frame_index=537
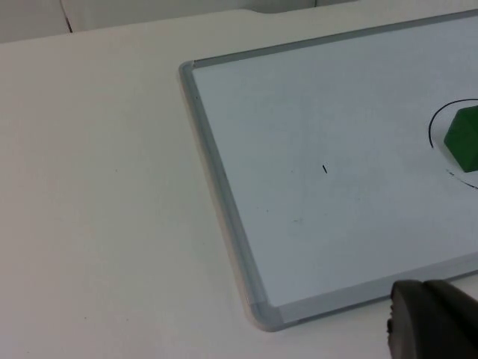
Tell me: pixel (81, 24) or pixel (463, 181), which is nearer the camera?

Pixel (463, 181).

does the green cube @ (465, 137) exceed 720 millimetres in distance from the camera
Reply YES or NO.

NO.

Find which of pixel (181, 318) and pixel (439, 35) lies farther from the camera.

Pixel (439, 35).

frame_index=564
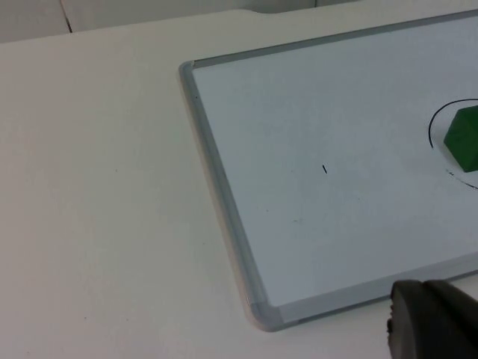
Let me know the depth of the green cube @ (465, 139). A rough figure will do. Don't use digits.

Four hundred eighty-three millimetres.

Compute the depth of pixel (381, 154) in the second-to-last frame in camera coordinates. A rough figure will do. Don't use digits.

Five hundred seventeen millimetres.

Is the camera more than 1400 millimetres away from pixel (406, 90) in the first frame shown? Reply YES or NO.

NO.

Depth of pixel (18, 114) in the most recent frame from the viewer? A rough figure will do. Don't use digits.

Five hundred seventy-two millimetres.

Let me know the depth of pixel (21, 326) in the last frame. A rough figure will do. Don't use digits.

Three hundred ninety-six millimetres.

